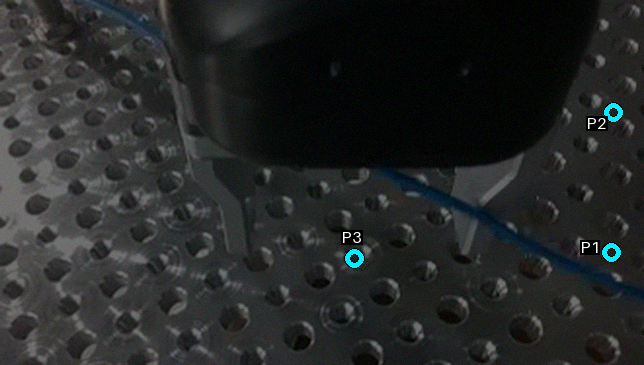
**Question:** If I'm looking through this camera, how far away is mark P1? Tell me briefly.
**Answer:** Mark P1 sits about 17.7 centimeters away.

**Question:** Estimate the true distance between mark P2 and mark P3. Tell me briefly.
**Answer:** The distance is about 10.5 centimeters.

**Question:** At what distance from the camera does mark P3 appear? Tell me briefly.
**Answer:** Somewhere near 18.3 centimeters.

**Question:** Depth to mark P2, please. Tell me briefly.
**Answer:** Looks like 20.7 centimeters.

